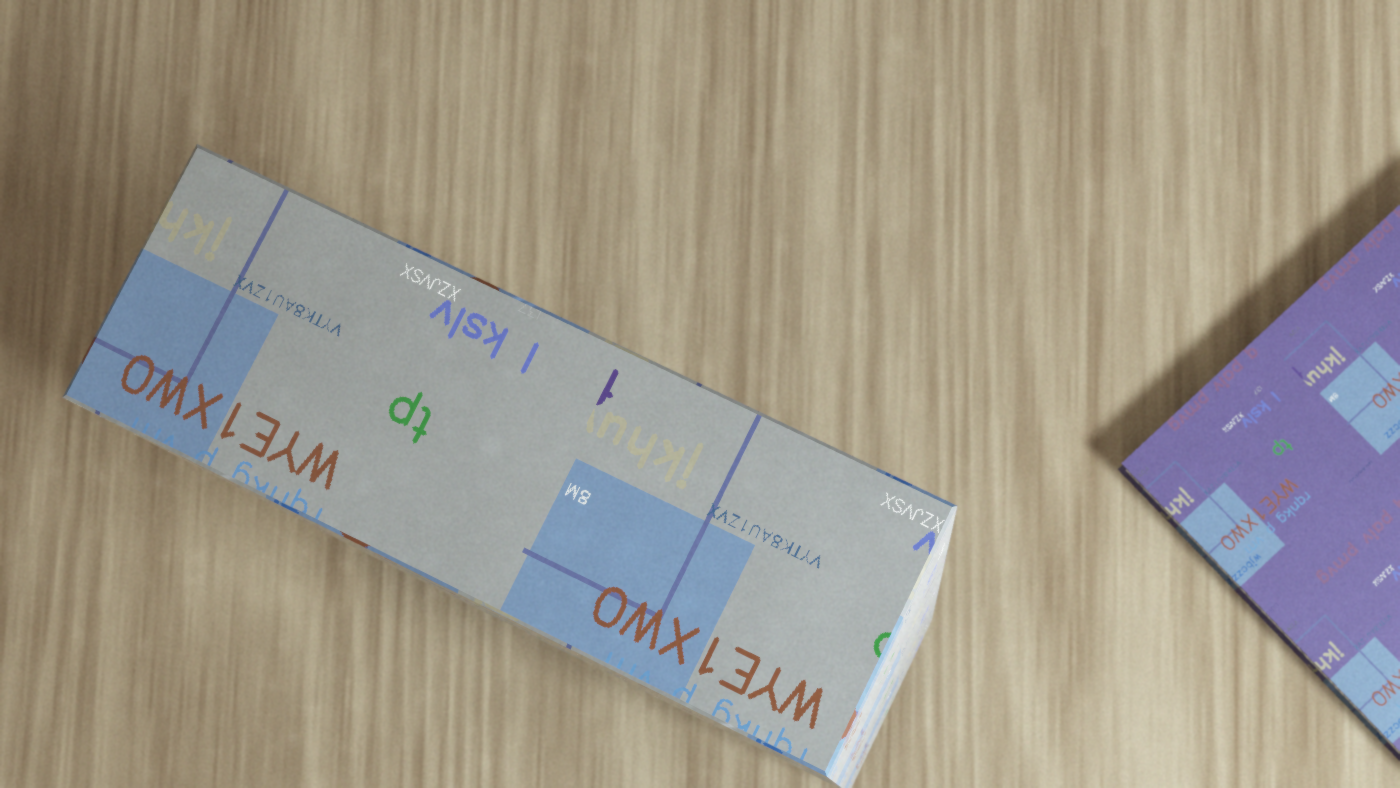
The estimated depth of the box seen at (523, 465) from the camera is fifty-three centimetres.
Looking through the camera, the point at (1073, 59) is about eighty-four centimetres away.
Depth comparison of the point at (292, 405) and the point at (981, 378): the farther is the point at (981, 378).
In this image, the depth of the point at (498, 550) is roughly fifty-two centimetres.
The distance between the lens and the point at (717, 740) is eighty-one centimetres.
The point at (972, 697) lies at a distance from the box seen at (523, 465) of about thirty-two centimetres.
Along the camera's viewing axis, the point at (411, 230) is eighty-five centimetres out.
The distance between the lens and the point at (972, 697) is eighty-one centimetres.
